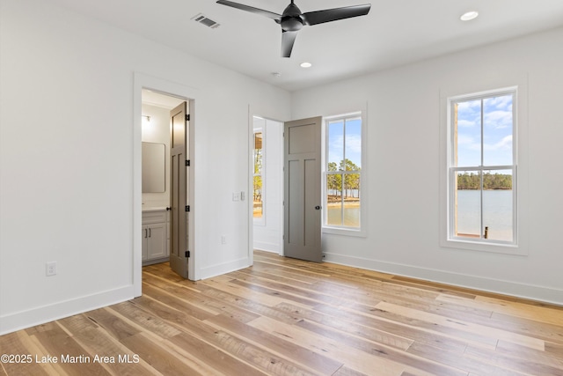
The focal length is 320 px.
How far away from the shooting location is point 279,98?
217 inches

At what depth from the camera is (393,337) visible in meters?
2.62

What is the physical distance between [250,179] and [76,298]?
2.67 m

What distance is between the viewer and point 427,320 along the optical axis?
9.67ft

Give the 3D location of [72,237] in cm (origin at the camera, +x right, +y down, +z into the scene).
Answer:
(-202, 48, 309)

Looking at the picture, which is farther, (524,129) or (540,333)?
(524,129)

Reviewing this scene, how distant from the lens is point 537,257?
11.5 ft

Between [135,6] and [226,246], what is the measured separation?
10.1 feet

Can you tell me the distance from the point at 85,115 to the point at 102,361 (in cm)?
226

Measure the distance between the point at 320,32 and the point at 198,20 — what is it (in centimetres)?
130

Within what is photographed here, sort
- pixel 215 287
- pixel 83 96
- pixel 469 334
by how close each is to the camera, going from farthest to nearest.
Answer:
1. pixel 215 287
2. pixel 83 96
3. pixel 469 334

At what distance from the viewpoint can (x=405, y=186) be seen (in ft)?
14.6

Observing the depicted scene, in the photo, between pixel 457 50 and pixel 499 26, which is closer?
pixel 499 26

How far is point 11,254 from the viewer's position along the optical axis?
2.73 metres

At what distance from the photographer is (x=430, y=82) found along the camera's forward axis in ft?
13.9

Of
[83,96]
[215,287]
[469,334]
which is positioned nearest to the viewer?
[469,334]

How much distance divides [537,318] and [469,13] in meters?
2.99

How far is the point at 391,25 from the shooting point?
3355 millimetres

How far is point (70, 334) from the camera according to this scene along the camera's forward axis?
268 centimetres

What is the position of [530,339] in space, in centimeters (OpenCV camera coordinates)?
(202, 123, 260)

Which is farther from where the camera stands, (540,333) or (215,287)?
(215,287)

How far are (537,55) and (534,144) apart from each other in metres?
0.99

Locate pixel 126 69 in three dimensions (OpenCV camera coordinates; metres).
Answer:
(-1.70, -1.30, 3.49)
